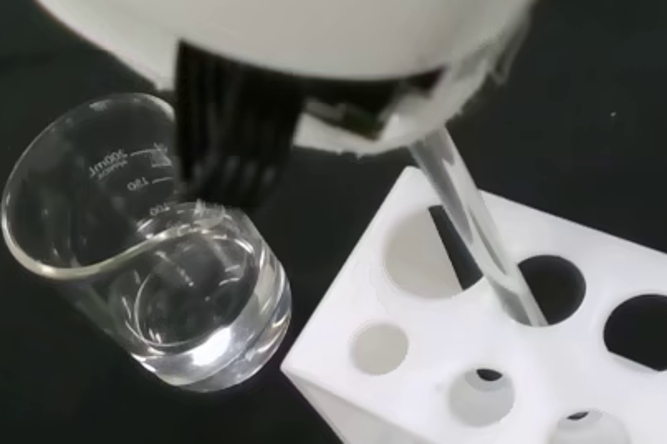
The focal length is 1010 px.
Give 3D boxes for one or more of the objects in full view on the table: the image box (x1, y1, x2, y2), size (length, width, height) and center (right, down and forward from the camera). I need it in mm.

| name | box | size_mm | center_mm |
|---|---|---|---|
| clear glass beaker | [0, 94, 291, 391] | [68, 64, 100] | [-60, 14, 354] |

